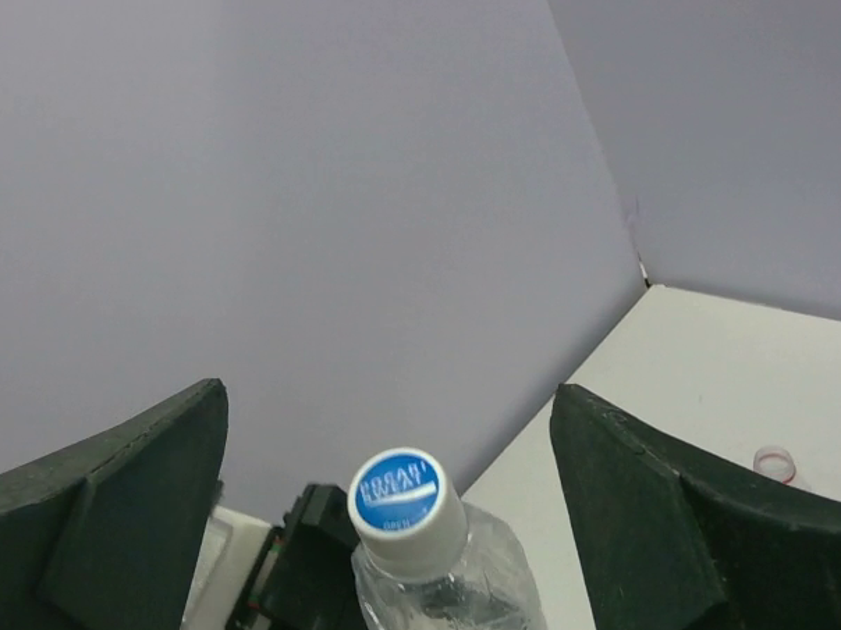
(1) I'd like to know the width of the white cap at (405, 511). In centimetres, please.
Solution: About 3.1 centimetres across.
(2) Depth reading at the white cap at (405, 511)? In centimetres, please.
Solution: Close to 17.3 centimetres.
